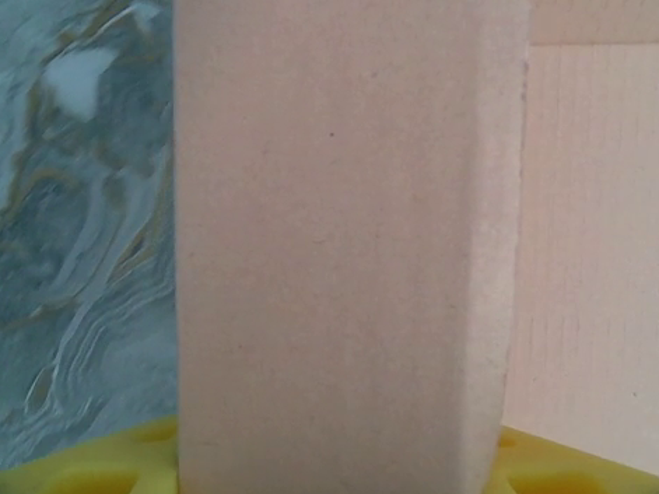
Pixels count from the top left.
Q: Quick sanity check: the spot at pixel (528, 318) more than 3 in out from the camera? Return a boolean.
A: true
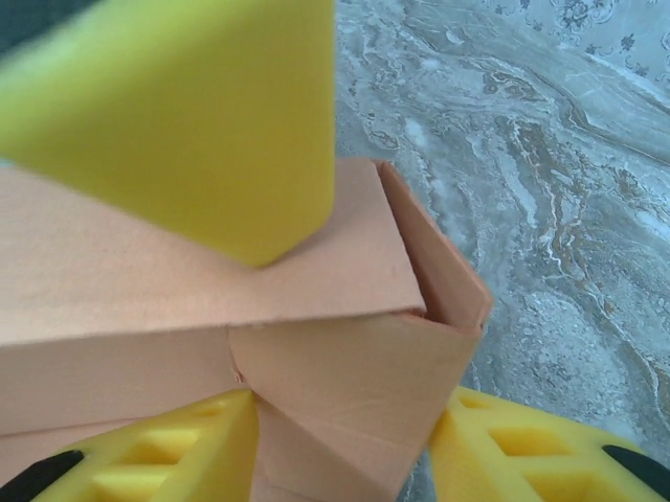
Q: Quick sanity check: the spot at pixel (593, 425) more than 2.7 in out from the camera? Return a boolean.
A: true
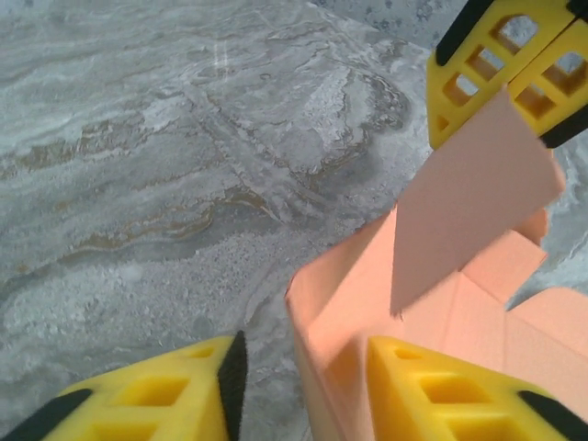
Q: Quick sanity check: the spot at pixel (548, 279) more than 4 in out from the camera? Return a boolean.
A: true
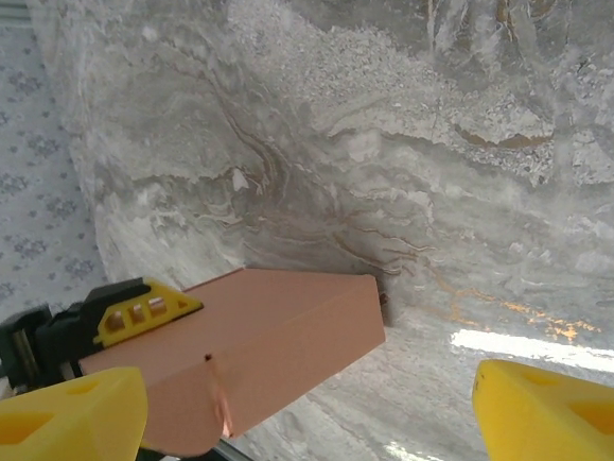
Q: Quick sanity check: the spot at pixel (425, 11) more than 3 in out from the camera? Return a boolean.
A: true
